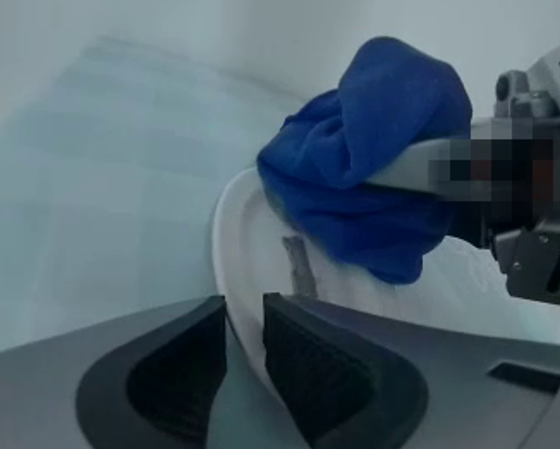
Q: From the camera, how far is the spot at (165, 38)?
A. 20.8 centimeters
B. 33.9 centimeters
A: B
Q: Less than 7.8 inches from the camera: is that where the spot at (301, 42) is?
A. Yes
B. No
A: B
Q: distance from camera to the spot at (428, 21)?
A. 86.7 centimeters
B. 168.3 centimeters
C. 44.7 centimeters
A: C
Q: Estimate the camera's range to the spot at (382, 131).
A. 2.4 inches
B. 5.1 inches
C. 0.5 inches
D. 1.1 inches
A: B
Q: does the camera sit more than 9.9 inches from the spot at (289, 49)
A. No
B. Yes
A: B
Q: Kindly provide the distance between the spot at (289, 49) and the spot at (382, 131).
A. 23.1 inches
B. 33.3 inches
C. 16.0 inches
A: C
